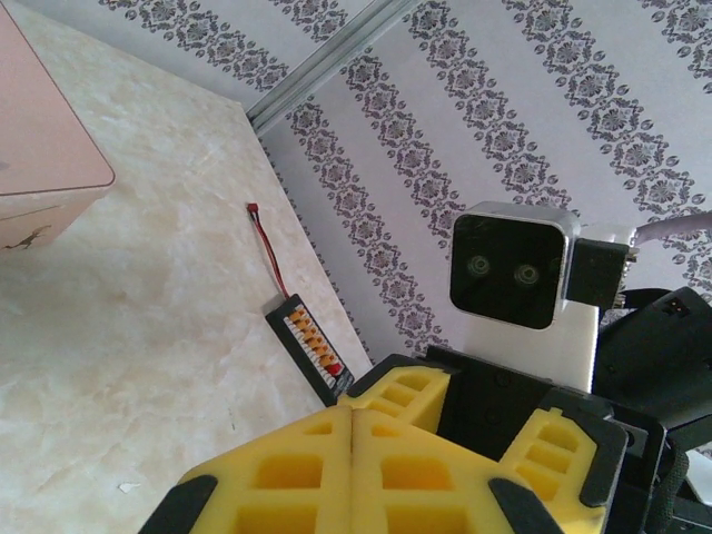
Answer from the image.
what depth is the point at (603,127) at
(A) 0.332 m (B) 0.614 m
(B) 0.614 m
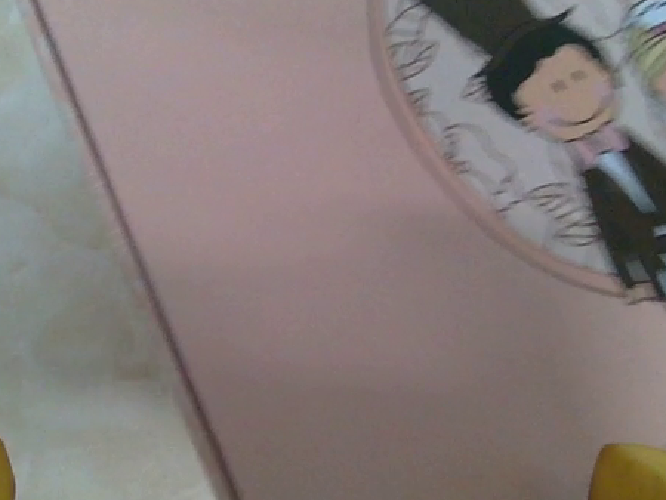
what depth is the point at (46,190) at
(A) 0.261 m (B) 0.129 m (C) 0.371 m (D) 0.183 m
(D) 0.183 m
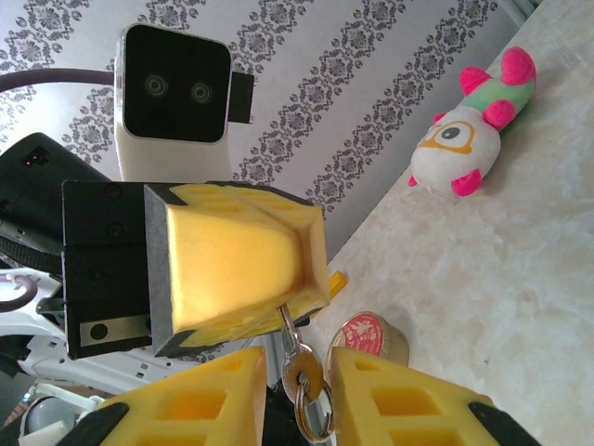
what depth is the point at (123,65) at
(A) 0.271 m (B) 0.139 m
(B) 0.139 m
